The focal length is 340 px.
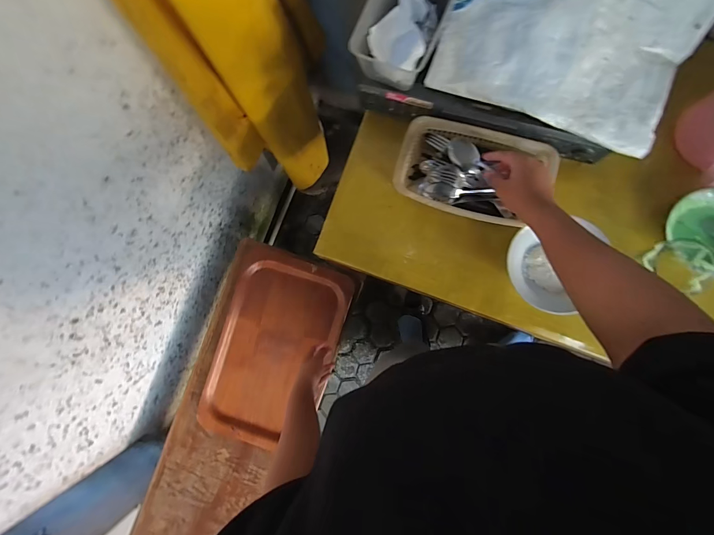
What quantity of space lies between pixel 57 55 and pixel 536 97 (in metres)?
0.685

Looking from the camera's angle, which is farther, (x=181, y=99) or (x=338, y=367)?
(x=338, y=367)

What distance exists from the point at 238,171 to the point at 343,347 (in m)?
0.818

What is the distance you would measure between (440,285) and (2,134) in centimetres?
68.4

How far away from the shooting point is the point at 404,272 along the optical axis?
25.44 inches

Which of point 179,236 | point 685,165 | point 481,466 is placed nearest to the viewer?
point 481,466

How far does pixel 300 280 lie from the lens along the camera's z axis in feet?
2.962

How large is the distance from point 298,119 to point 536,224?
2.244 feet

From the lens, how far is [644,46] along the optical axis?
53.6cm

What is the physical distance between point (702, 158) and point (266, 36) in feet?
2.641

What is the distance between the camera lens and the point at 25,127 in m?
0.438

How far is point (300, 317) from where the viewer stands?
0.917m

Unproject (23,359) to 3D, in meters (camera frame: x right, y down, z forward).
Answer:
(-0.577, 0.160, 0.554)

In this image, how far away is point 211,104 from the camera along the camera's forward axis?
66.9cm

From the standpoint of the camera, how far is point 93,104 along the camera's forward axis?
0.518 metres

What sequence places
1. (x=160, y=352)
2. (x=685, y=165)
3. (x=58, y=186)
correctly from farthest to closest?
(x=160, y=352)
(x=685, y=165)
(x=58, y=186)

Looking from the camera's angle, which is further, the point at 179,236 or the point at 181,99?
the point at 179,236

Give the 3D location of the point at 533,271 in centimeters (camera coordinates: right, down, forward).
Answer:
(31.5, 0.8, 61.8)

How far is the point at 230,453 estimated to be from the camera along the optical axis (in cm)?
92.0

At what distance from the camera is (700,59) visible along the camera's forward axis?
0.670 m

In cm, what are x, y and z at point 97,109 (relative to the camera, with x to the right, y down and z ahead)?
(-41.7, -25.2, 52.6)

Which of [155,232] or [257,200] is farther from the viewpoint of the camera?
[257,200]

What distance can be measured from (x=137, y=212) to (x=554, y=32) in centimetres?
79.9
